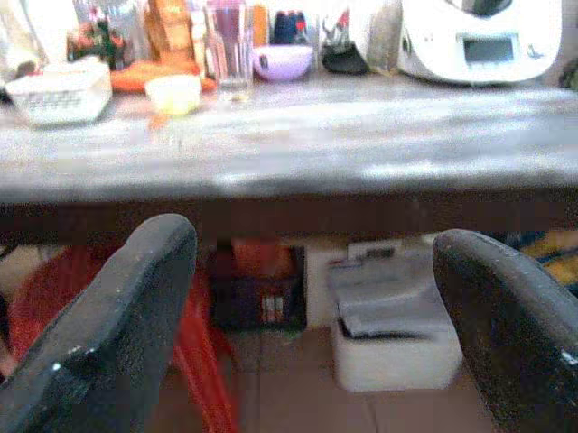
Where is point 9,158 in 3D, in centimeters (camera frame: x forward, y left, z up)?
(40.7, 31.4, 6.2)

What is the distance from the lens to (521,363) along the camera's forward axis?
0.066 metres

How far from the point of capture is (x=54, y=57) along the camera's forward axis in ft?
3.053

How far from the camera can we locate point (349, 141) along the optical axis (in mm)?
427

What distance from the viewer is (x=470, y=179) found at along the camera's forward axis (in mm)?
348

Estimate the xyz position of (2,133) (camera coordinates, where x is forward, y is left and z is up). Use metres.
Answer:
(0.488, 0.387, 0.109)

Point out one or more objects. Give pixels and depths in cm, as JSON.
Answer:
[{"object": "white bin", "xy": [397, 335], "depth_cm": 79.7}]

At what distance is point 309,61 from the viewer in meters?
0.773

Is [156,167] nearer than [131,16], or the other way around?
[156,167]

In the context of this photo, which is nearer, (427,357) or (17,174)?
(17,174)

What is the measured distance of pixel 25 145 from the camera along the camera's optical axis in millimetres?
444

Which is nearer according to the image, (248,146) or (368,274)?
(248,146)

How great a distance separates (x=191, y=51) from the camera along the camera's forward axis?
831mm

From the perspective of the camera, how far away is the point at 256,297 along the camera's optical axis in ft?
3.414

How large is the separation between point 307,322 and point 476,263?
104.9cm

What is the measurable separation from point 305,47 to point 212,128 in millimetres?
459

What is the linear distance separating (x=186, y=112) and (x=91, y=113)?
128mm

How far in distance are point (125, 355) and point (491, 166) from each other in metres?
0.376
